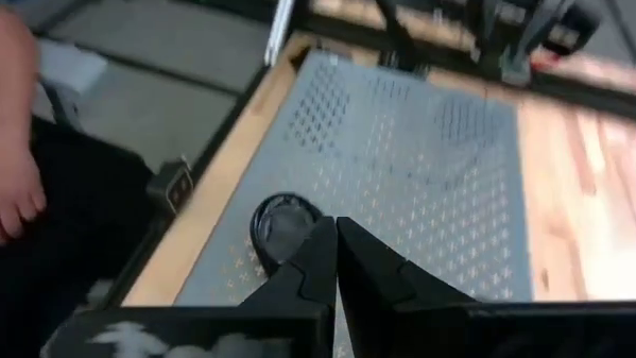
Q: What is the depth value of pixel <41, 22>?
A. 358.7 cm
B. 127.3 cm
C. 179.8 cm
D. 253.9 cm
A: C
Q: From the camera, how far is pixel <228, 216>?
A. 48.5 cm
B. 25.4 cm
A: B
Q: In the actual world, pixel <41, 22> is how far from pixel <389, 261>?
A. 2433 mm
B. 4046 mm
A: A
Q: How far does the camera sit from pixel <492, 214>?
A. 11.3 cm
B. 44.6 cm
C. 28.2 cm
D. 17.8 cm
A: C
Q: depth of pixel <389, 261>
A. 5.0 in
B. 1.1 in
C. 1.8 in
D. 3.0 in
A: D
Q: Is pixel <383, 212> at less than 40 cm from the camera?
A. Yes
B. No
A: A
